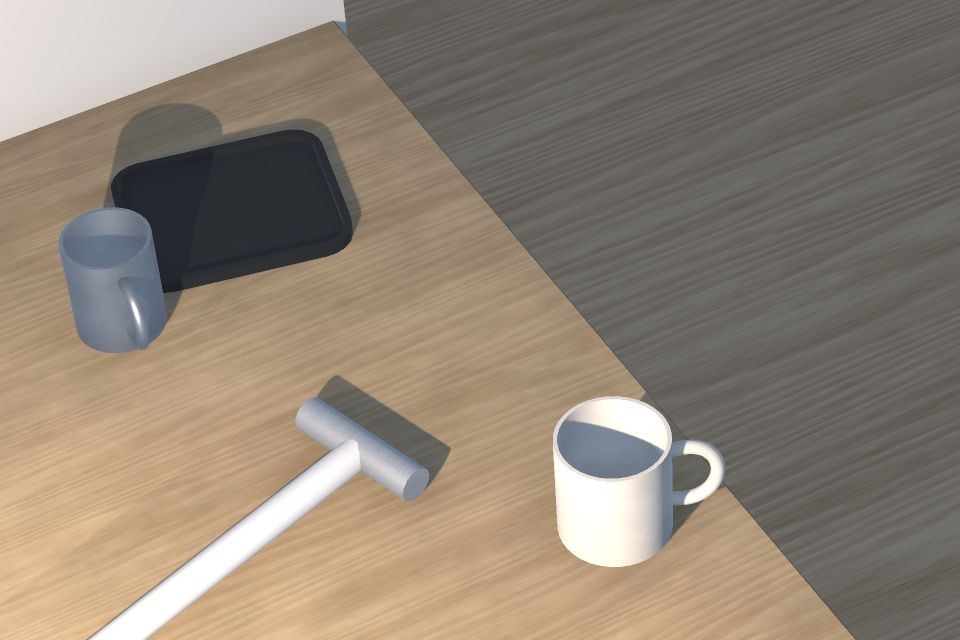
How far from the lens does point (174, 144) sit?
2.299 metres

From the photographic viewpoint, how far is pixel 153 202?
7.358ft

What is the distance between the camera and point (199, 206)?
2236 mm

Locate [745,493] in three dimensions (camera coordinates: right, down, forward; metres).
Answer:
(0.295, 0.193, 3.109)

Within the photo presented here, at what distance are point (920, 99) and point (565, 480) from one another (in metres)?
1.804

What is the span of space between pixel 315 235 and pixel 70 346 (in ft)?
0.703

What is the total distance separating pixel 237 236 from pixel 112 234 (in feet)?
0.388

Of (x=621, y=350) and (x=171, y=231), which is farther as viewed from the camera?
(x=621, y=350)

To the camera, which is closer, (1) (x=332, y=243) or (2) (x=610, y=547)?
(2) (x=610, y=547)

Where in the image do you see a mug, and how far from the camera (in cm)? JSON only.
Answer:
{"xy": [625, 504], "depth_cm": 189.5}

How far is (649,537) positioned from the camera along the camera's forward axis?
1927 millimetres

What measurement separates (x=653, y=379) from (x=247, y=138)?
3.486ft

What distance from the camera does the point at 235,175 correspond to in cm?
226.1

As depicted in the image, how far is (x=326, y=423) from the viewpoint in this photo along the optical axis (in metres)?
2.020

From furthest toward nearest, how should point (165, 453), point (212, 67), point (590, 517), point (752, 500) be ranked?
point (752, 500), point (212, 67), point (165, 453), point (590, 517)

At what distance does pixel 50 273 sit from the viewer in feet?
7.193

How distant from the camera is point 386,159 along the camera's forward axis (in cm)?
227.0

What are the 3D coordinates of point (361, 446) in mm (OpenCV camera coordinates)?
(-85, 90, 2001)
